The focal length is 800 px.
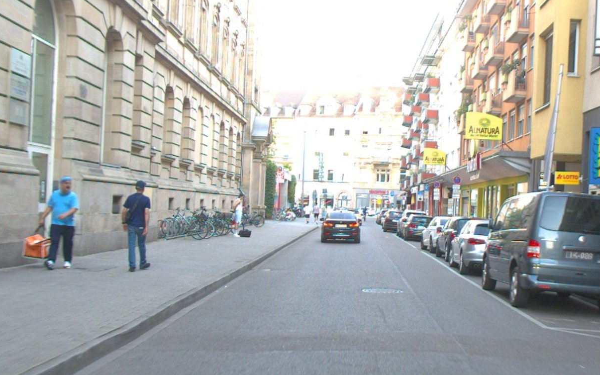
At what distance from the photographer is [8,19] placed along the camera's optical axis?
15696mm

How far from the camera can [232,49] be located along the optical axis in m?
49.2

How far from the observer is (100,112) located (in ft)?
70.2

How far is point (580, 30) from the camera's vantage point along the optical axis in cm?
2703

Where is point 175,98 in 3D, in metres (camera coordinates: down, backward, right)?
(-3.55, -34.14, -5.15)

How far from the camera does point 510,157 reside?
3425 cm

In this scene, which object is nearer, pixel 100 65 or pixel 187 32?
pixel 100 65

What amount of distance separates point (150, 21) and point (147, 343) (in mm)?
19450

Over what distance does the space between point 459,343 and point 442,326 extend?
139cm

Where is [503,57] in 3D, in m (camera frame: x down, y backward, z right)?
(-6.64, -42.46, 10.91)

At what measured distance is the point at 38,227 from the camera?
54.8 ft

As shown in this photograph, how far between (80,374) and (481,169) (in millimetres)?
36266

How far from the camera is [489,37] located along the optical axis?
4771 centimetres

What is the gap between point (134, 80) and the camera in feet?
80.0

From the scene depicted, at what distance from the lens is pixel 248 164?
5499 cm

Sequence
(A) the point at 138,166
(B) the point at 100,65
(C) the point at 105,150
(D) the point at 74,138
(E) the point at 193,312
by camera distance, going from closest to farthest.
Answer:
1. (E) the point at 193,312
2. (D) the point at 74,138
3. (B) the point at 100,65
4. (C) the point at 105,150
5. (A) the point at 138,166

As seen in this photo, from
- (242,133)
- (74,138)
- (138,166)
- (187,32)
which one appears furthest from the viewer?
(242,133)

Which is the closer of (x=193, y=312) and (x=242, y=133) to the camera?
(x=193, y=312)

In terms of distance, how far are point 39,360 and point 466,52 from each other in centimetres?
5124

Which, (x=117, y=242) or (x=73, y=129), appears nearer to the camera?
(x=73, y=129)

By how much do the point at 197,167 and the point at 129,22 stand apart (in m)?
15.7

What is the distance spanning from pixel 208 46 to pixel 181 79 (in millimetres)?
6548

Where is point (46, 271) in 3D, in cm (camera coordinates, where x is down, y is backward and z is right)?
(150, -1536, -470)
